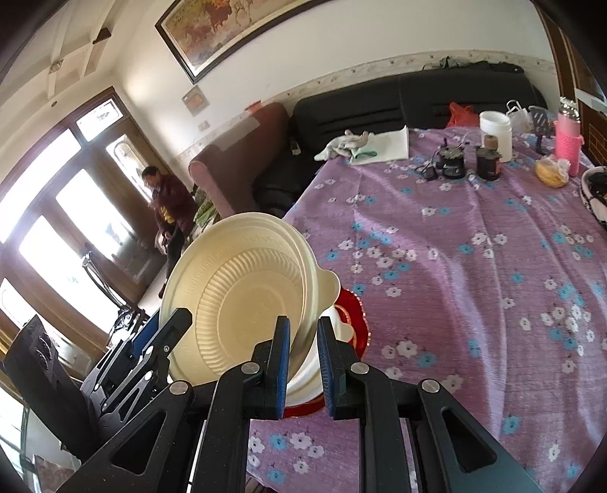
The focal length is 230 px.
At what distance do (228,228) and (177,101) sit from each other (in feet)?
9.30

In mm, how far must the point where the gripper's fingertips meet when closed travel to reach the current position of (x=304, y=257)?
42

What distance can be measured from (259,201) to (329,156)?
3.142 ft

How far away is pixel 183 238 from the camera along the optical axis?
1977 millimetres

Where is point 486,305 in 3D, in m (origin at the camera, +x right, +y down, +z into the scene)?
(0.242, 0.056, 0.226)

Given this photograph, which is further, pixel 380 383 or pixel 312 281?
pixel 312 281

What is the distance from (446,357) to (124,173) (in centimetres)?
347.2

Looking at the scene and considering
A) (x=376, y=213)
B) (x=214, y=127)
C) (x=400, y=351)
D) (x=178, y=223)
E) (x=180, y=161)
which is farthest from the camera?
(x=180, y=161)

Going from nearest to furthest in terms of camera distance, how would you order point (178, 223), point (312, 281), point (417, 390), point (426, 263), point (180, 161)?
point (417, 390)
point (312, 281)
point (426, 263)
point (178, 223)
point (180, 161)

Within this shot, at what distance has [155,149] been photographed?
260.9 cm

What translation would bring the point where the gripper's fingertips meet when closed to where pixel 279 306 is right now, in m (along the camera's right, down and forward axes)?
(-0.017, -0.002, 0.050)

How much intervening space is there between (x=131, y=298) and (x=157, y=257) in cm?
68.2

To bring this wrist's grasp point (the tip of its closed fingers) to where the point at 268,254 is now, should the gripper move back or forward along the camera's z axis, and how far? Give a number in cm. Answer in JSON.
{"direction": "forward", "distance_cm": 6.7}

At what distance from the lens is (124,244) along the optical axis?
7.818 ft

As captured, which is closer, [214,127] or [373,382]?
[373,382]

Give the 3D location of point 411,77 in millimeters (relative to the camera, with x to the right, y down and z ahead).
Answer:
(709, -1173, 1002)

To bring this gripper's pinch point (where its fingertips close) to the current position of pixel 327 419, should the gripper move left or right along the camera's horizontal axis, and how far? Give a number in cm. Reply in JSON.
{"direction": "right", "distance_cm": 3.2}

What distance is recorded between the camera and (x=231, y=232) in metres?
0.20

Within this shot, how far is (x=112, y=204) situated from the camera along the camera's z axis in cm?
219.4

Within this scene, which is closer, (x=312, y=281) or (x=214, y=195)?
(x=312, y=281)

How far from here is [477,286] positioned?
0.25m

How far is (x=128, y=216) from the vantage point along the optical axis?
7.846ft

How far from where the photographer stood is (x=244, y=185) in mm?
1453

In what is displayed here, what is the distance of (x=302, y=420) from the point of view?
0.24 metres

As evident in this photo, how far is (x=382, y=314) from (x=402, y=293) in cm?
4.2

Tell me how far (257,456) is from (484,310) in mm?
347

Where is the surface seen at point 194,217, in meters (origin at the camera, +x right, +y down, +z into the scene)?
(-0.953, -0.404, 1.940)
